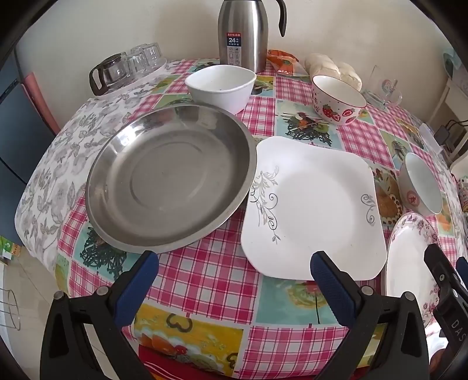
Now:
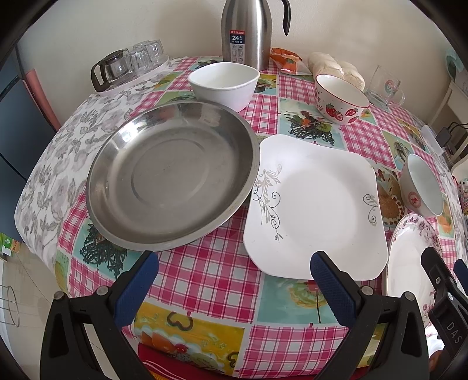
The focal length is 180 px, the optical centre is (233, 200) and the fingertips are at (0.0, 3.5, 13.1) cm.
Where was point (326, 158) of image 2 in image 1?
[324, 159]
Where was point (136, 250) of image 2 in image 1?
[135, 252]
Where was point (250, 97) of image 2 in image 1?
[247, 100]
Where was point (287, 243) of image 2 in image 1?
[286, 245]
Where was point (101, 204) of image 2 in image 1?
[101, 207]
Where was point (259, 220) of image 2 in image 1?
[257, 221]
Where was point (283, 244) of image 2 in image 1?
[281, 245]
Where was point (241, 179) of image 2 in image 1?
[238, 181]
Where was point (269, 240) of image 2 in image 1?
[266, 242]
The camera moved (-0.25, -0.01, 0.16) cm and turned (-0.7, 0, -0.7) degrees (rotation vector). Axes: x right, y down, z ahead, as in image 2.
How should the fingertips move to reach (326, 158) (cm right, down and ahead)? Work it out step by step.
Same point in image 1: (324, 159)
Lens distortion: too large to triangulate
Estimated depth ≈ 21.0 cm
Right of the camera ≈ 12.4 cm
Down from the camera ≈ -5.6 cm
Offset = (right, down, depth) - fingertips = (12.4, -5.6, 21.0) - (0.0, 3.5, 13.1) = (12.4, -9.1, 7.9) cm
Is that point where the fingertips would close? no
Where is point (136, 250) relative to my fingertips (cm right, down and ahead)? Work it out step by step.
Same point in image 1: (135, 252)
Lens distortion: too large to triangulate
Estimated depth ≈ 14.7 cm
Right of the camera ≈ -9.1 cm
Down from the camera ≈ 4.6 cm
Offset = (right, down, depth) - fingertips = (-9.1, 4.6, 14.7) - (0.0, 3.5, 13.1) = (-9.1, 1.1, 1.6) cm
Is that point where the fingertips would close? no
